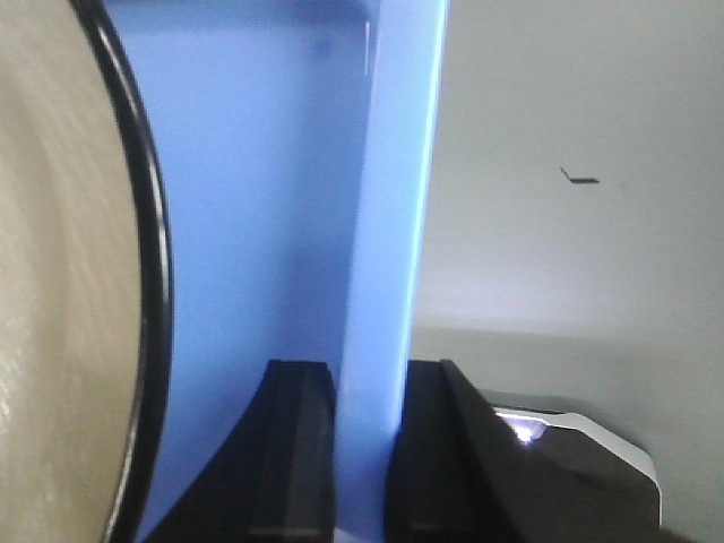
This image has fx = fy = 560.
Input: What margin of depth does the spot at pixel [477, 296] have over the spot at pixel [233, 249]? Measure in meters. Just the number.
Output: 0.858
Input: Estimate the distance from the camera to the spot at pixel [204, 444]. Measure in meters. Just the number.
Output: 0.178
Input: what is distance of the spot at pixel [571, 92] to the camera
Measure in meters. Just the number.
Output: 1.056
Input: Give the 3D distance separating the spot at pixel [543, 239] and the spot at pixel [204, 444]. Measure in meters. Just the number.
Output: 0.970
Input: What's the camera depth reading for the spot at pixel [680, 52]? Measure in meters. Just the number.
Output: 0.987
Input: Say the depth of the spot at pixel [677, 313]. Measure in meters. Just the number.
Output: 0.974
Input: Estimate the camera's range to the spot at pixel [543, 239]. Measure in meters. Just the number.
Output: 1.061
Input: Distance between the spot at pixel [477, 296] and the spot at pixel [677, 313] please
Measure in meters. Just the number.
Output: 0.335
